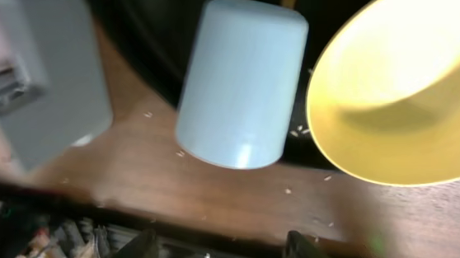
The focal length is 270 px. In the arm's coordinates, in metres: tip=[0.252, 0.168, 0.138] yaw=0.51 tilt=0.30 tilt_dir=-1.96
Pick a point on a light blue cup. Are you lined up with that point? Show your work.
Light blue cup: pixel (241, 84)
Spot straight below the gripper: (250, 134)
Gap right in the image: about -0.008 m
Gap up in the image: about 0.027 m
Image right, in the arm's axes = (cos(yaw), sin(yaw)) = (cos(0.51), sin(0.51)) = (0.873, 0.488)
Image up, in the arm's axes = (-sin(yaw), cos(yaw)) = (-0.488, 0.873)
Move = gap right * image right + gap up * image up = -0.008 * (0.873, 0.488) + 0.027 * (-0.488, 0.873) = (-0.020, 0.020) m
Goal = tip + move = (0.252, 0.168) + (-0.020, 0.020) = (0.232, 0.188) m
Distance to move = sqrt((-0.020)^2 + 0.020^2) = 0.028 m
Lined up (within 0.02 m)? 0.028 >= 0.02, so no
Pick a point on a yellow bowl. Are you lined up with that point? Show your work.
Yellow bowl: pixel (404, 88)
Spot straight below the gripper: (250, 134)
Gap right in the image: about 0.098 m
Gap up in the image: about 0.008 m
Image right, in the arm's axes = (cos(yaw), sin(yaw)) = (cos(0.51), sin(0.51)) = (0.873, 0.488)
Image up, in the arm's axes = (-sin(yaw), cos(yaw)) = (-0.488, 0.873)
Move = gap right * image right + gap up * image up = 0.098 * (0.873, 0.488) + 0.008 * (-0.488, 0.873) = (0.082, 0.055) m
Goal = tip + move = (0.252, 0.168) + (0.082, 0.055) = (0.334, 0.223) m
Distance to move = sqrt(0.082^2 + 0.055^2) = 0.099 m
Lined up (within 0.02 m)? 0.099 >= 0.02, so no
